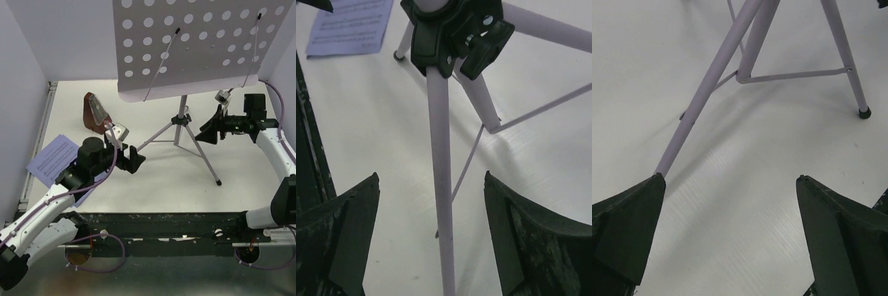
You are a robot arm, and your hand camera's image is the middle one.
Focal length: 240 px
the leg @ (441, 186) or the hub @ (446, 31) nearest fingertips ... The leg.
